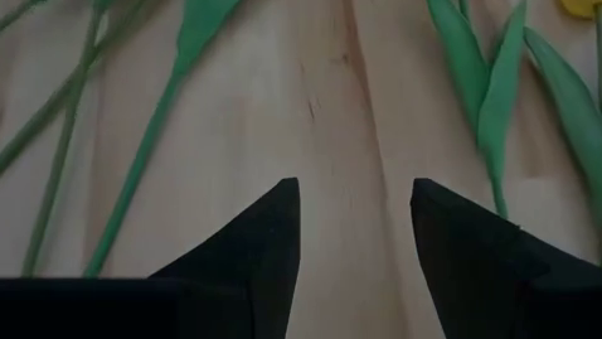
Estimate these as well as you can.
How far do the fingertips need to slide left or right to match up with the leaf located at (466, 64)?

0.063 m right

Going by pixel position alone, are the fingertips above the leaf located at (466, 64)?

no

